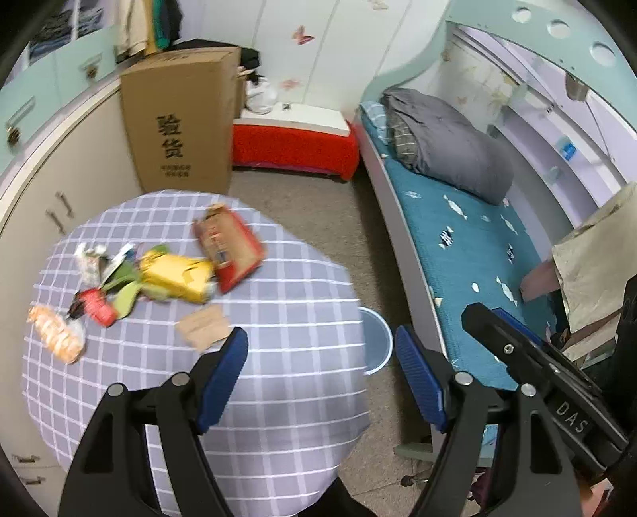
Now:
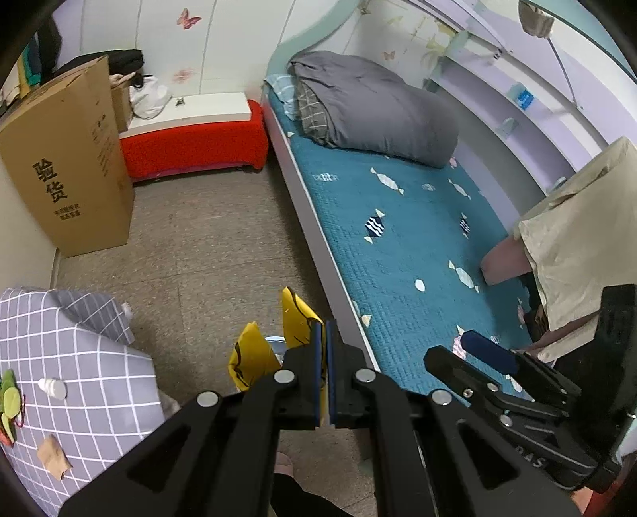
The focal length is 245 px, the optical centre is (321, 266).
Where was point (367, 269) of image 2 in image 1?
[440, 266]
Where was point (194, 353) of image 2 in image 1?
hidden
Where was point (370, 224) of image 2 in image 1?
[443, 235]
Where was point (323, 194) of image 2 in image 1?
[411, 207]
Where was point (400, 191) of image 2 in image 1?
[464, 217]
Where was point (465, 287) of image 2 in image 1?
[507, 299]
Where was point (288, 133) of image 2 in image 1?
[382, 155]
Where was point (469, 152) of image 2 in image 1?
[520, 194]
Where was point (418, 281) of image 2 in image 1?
[474, 284]
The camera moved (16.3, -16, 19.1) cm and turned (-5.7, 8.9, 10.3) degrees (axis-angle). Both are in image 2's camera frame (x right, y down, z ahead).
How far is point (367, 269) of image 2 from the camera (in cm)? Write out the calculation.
Same point in image 1: (440, 266)
Lens distortion: too large to triangulate
Depth ≈ 69.4 cm
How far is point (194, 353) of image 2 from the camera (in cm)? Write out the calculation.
Same point in image 1: hidden, so can't triangulate
Depth ≈ 79.9 cm
